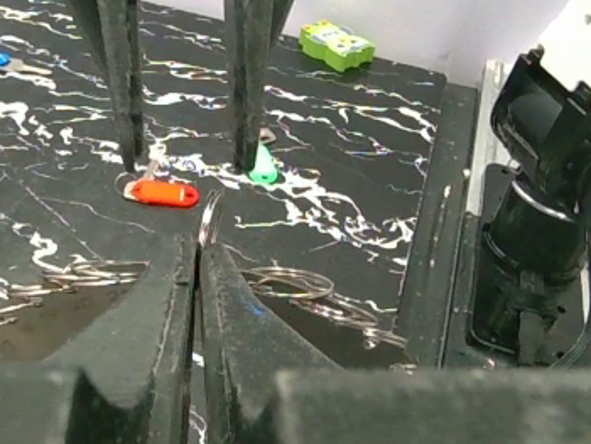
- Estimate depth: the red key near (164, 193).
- Close to 48.6cm.
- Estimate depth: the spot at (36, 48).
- Close to 62.1cm.
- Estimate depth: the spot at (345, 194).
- Close to 52.5cm.
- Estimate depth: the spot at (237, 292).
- Close to 10.8cm.
